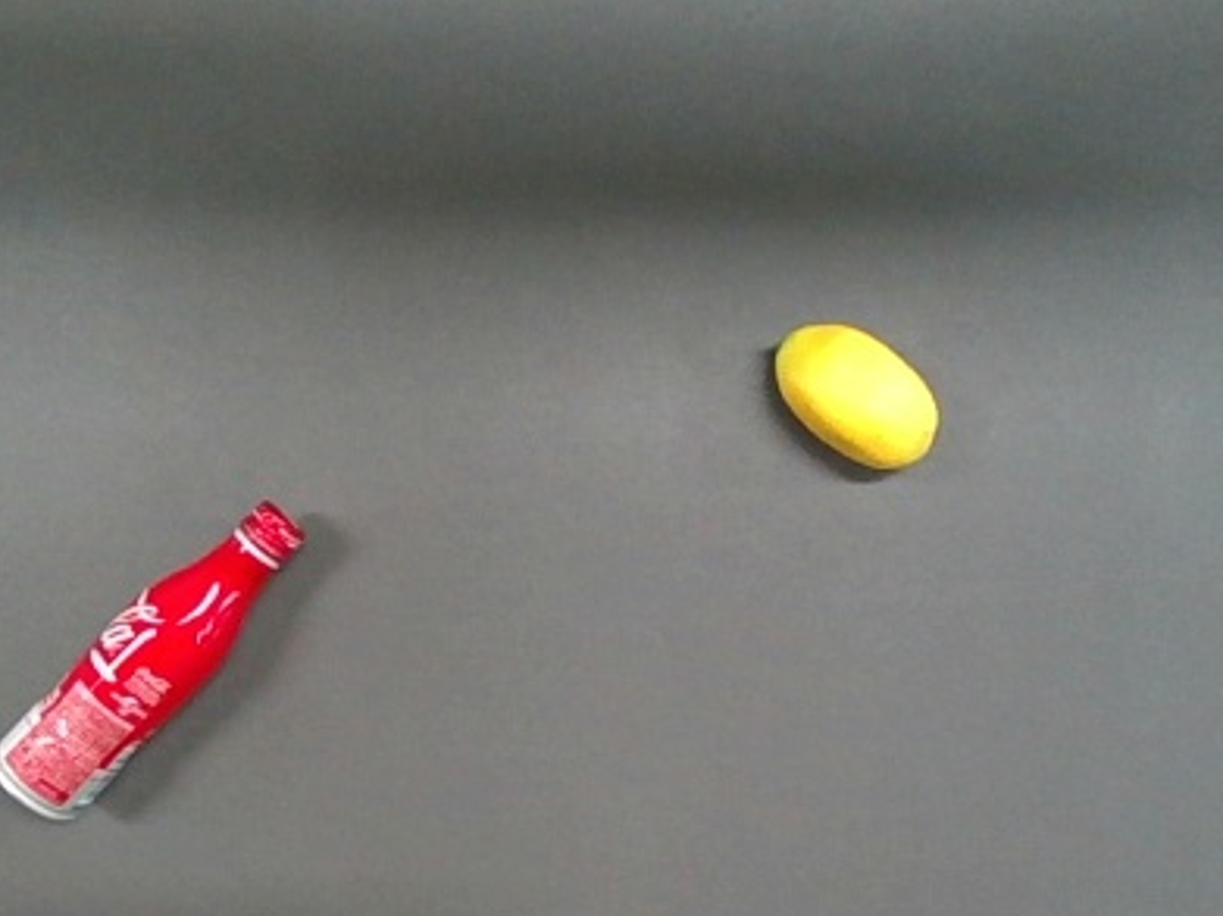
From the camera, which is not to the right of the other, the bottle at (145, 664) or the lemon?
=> The bottle
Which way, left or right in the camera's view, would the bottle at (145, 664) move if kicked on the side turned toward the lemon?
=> Left
